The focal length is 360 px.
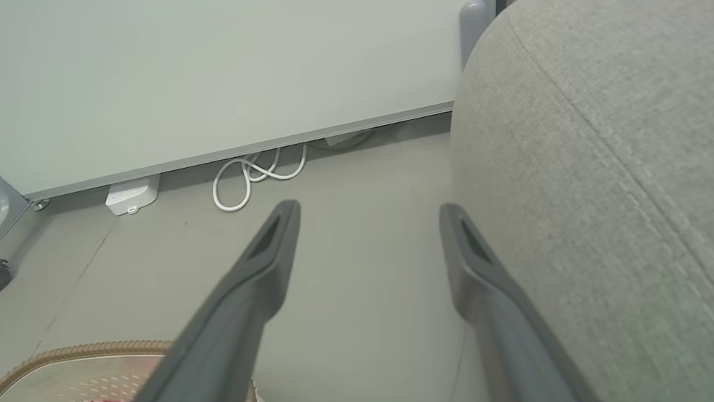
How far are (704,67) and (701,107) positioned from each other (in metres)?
0.023

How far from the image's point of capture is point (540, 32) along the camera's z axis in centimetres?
20.0

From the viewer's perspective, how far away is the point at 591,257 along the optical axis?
4.79 inches

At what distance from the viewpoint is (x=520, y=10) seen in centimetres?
23.5

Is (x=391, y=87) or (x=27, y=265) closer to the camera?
(x=391, y=87)

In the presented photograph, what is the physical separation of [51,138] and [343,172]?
536mm

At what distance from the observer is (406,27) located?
534 millimetres

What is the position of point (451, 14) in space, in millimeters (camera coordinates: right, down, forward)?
(142, -282, 522)

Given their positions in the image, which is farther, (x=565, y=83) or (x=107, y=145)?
(x=107, y=145)

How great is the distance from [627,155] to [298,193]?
585 millimetres

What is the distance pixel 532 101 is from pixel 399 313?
0.350 meters

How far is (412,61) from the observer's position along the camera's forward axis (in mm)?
573

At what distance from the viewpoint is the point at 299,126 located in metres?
0.653

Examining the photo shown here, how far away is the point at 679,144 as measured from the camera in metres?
0.110

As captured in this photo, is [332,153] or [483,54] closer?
[483,54]

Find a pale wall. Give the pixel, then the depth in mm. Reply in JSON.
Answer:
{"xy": [165, 30], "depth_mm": 525}

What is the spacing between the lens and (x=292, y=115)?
635mm

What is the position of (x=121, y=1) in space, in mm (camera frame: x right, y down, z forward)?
(-331, -280, 495)
